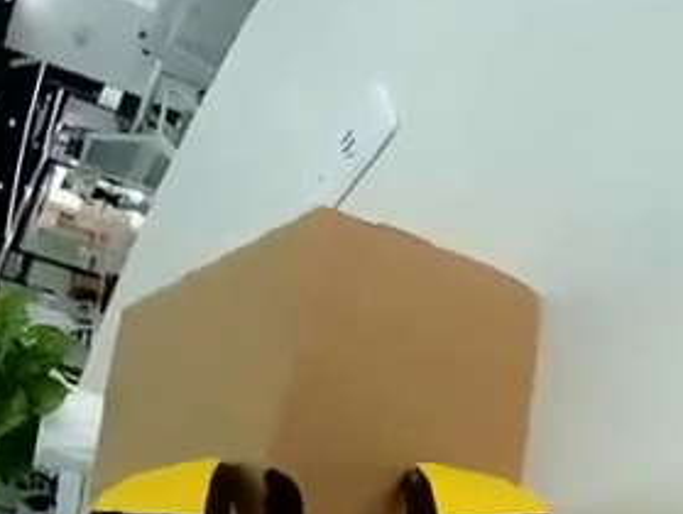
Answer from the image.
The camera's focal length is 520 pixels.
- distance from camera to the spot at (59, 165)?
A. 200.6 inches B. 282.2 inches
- A.
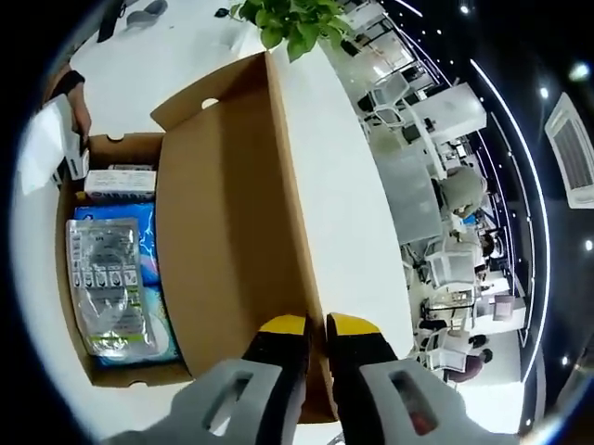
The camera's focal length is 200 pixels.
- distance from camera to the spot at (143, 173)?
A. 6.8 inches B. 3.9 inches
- A.
